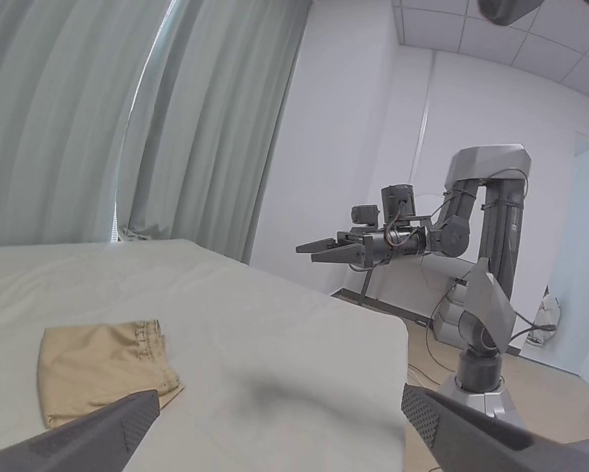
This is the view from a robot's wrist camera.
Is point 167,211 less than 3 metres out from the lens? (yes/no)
yes

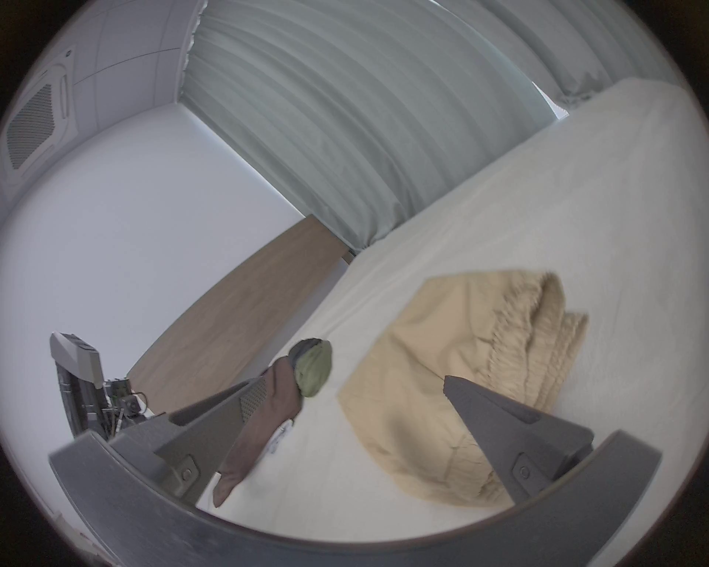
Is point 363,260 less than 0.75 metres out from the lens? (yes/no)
no

